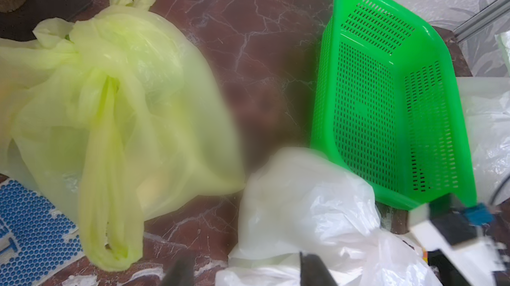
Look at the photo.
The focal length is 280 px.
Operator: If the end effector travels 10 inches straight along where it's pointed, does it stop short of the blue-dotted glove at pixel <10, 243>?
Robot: no
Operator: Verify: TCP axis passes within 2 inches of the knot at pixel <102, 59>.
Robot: no
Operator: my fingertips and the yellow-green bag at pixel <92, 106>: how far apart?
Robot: 5.8 inches
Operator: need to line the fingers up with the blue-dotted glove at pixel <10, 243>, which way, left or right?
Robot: left
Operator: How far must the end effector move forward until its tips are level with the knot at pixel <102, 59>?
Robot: 4.5 inches
